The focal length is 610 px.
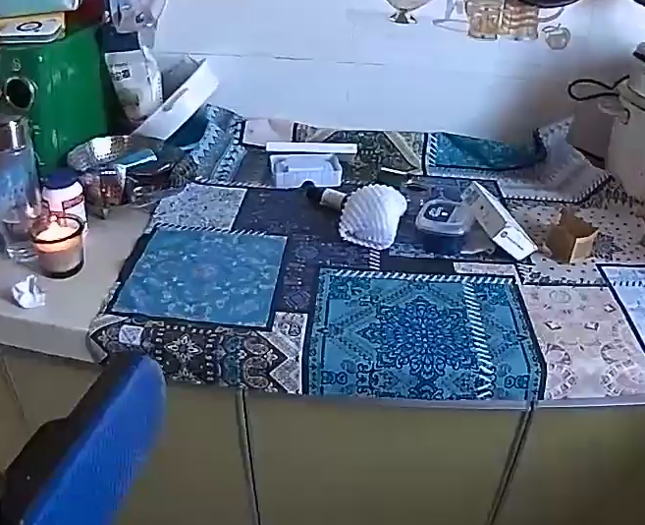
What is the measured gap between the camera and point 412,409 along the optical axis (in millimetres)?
670

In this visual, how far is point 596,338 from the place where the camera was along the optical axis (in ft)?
2.126

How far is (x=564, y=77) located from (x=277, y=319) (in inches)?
27.21

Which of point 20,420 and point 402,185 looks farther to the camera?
point 402,185

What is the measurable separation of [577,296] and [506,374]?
18.7cm

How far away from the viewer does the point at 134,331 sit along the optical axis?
2.111ft

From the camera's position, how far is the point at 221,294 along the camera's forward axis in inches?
27.86

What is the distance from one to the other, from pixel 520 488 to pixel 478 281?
289mm

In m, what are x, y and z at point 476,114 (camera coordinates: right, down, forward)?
(0.274, -0.264, 1.037)

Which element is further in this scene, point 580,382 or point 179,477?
point 179,477

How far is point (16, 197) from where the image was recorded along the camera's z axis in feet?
2.361

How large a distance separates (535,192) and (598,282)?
0.932 ft

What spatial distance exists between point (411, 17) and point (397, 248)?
0.422m

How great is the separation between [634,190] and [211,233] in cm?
65.3

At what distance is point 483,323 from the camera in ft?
2.218

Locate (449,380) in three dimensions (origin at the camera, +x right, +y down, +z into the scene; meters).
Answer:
(0.129, 0.125, 0.614)

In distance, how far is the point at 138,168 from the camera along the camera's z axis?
33.69 inches

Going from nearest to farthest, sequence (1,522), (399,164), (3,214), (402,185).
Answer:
(1,522)
(3,214)
(402,185)
(399,164)

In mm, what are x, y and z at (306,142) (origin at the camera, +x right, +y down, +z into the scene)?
(-29, -209, 1046)

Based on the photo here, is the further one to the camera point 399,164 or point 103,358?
point 399,164

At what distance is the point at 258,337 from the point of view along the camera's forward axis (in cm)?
64.9

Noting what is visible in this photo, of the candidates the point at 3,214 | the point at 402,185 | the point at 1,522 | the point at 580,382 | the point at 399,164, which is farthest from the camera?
the point at 399,164

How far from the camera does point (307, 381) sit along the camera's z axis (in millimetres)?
629
